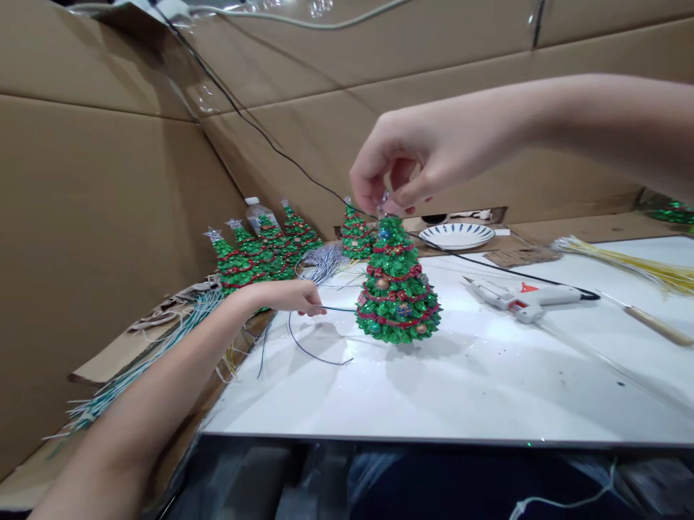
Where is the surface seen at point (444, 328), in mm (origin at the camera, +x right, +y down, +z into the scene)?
(140, 131, 309)

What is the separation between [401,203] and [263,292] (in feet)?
0.653

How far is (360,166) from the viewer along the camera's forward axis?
150 mm

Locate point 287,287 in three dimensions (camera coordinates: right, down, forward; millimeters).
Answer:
(-72, 46, 290)

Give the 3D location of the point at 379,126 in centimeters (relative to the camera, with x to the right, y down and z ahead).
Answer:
(1.9, -10.0, 12.9)

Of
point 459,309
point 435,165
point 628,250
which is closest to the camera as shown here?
point 435,165

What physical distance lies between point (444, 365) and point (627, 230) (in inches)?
23.33

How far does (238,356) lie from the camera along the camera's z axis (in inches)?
13.65

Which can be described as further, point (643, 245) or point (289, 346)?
point (643, 245)

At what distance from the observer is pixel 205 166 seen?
1.935 ft

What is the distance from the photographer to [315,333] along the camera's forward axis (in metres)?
0.361

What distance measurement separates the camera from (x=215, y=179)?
60.9 cm

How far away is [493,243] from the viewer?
51.5cm

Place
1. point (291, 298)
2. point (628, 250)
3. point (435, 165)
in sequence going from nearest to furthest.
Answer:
1. point (435, 165)
2. point (291, 298)
3. point (628, 250)

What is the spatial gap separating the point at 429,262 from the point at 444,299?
158mm

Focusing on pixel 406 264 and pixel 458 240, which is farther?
pixel 458 240

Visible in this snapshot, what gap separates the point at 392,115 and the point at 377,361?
1.046 feet

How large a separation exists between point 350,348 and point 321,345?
0.150ft

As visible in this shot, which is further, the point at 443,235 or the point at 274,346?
the point at 443,235

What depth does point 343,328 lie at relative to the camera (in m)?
0.356

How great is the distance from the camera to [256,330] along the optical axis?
1.288ft

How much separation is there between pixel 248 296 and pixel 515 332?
0.337m

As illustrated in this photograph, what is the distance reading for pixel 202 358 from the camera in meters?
0.245
